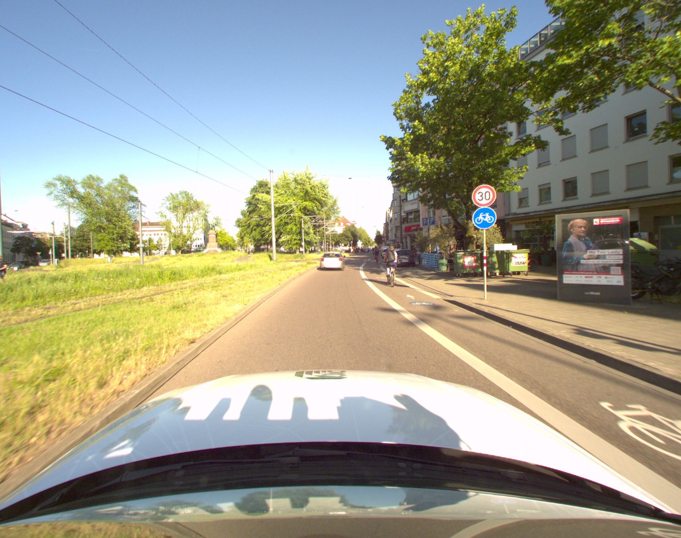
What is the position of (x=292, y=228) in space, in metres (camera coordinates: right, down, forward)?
(-8.72, -7.14, 54.75)

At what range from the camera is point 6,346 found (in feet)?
14.7

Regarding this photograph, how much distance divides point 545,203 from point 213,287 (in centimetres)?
2551

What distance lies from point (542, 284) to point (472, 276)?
156 inches

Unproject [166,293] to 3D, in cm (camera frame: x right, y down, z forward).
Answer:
(-638, 89, 1096)

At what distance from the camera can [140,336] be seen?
4.95 meters

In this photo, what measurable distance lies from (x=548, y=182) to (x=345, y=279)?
63.3 ft

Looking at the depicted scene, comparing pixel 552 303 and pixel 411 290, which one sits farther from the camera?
pixel 411 290

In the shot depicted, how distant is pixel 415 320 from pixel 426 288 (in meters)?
6.24

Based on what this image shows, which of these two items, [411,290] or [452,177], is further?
[452,177]

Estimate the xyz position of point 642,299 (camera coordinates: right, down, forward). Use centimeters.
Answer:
(793, 76, 904)

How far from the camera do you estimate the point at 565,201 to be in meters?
24.1

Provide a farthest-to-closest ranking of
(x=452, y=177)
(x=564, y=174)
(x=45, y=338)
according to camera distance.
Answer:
1. (x=564, y=174)
2. (x=452, y=177)
3. (x=45, y=338)

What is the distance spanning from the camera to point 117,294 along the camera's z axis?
11655 millimetres

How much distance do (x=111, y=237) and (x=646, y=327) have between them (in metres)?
85.8

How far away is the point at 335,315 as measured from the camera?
24.5 ft

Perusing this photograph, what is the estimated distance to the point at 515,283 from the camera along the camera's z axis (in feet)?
42.8

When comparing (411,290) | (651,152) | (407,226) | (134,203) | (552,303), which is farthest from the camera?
(134,203)

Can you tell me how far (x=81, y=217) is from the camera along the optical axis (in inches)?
2490

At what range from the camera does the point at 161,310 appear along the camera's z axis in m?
7.21

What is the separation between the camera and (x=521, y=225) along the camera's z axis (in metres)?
27.8

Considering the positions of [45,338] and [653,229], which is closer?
[45,338]

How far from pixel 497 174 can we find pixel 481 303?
11215mm
